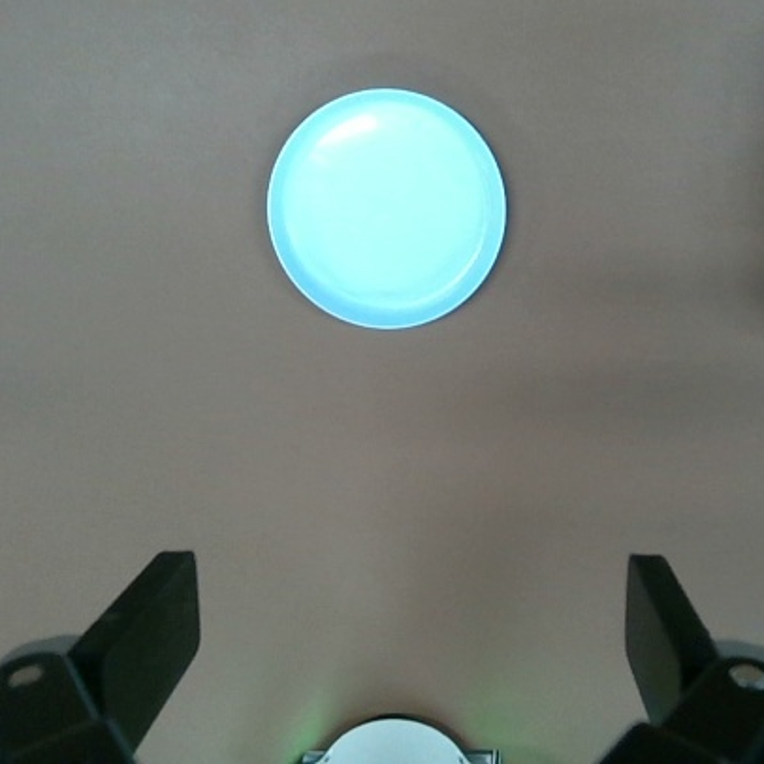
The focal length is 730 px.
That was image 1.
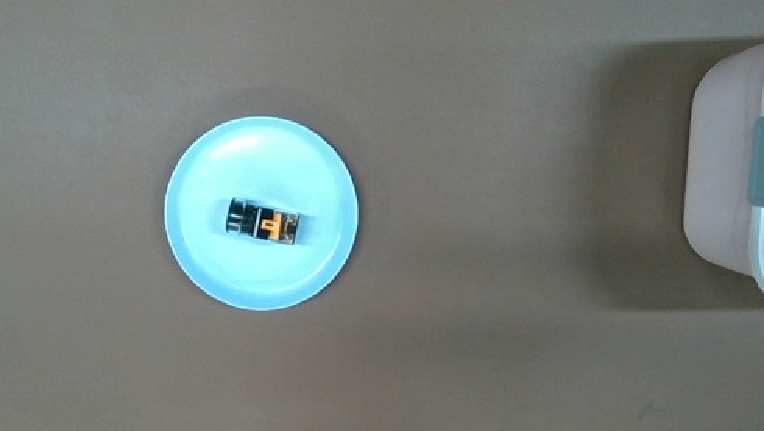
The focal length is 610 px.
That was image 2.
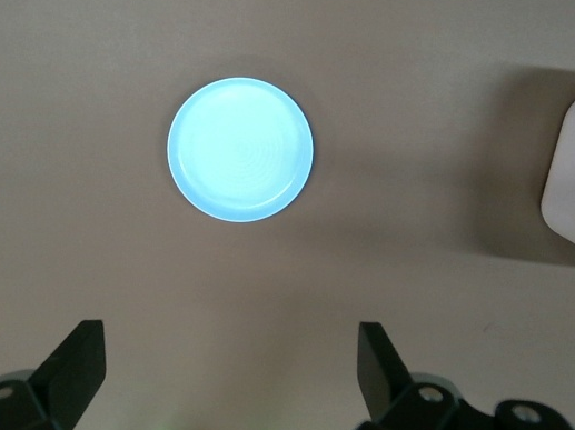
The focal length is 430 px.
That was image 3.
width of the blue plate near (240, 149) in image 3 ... 7.4 inches
